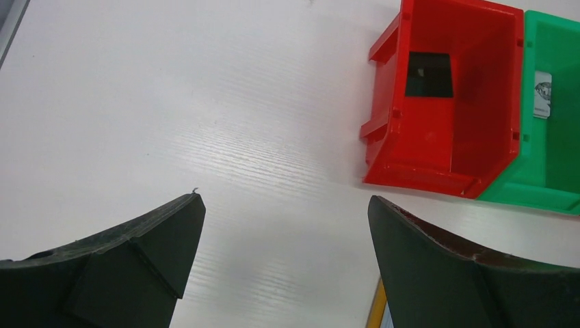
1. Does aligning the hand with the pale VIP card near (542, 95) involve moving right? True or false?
true
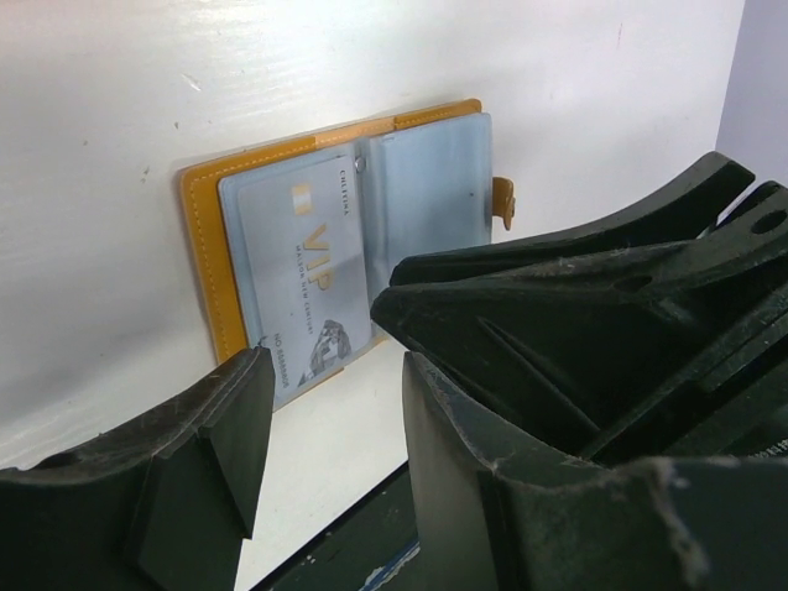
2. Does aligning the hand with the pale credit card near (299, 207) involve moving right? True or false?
false
